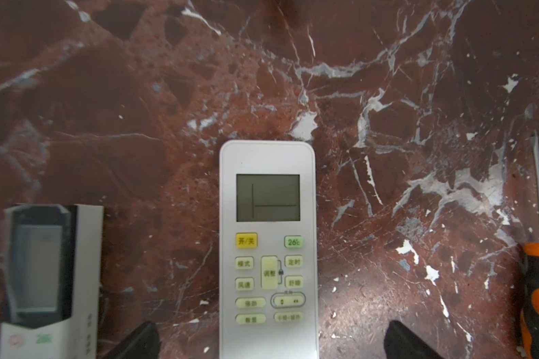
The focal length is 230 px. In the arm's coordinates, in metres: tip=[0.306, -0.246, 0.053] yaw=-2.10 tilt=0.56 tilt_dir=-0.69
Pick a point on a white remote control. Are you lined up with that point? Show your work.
White remote control: at (269, 274)
Spot straight below the gripper: (263, 308)
Gap right in the picture ~ 0.004 m
Gap up in the picture ~ 0.017 m
Picture right, in the arm's axes = (cos(yaw), sin(yaw)) = (cos(-2.10), sin(-2.10)) = (-0.505, -0.863)
Picture up, in the arm's axes = (-sin(yaw), cos(yaw)) = (0.863, -0.505)
Move = gap right * picture right + gap up * picture up = 0.004 * (-0.505, -0.863) + 0.017 * (0.863, -0.505) = (0.013, -0.012) m
Goal = tip + move = (0.306, -0.246) + (0.013, -0.012) = (0.319, -0.258) m
Length of the move = sqrt(0.013**2 + (-0.012)**2) = 0.018 m
Lined up (within 0.02 m)? 0.018 < 0.02, so yes
